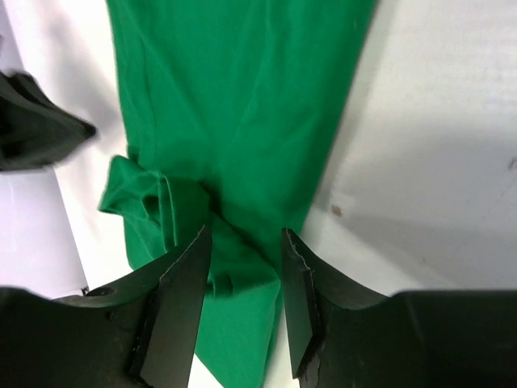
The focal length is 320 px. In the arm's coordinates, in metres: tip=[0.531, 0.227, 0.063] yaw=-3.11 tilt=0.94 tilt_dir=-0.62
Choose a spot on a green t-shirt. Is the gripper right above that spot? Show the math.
Green t-shirt: at (242, 121)
Going straight down, the gripper lands at: (290, 215)
Offset right in the image ~ -0.034 m
Offset up in the image ~ 0.046 m
Image right, in the arm's axes = (cos(yaw), sin(yaw)) = (cos(-3.11), sin(-3.11)) = (-1.000, -0.032)
Image up, in the arm's axes = (-sin(yaw), cos(yaw)) = (0.032, -1.000)
Move = offset right * image right + offset up * image up = -0.034 * (-1.000, -0.032) + 0.046 * (0.032, -1.000) = (0.035, -0.045) m
New position = tip + move = (0.531, 0.227) + (0.035, -0.045) = (0.566, 0.182) m
Length of the move = sqrt(0.035**2 + (-0.045)**2) = 0.057 m
Lined up (within 0.02 m)? 0.057 >= 0.02, so no
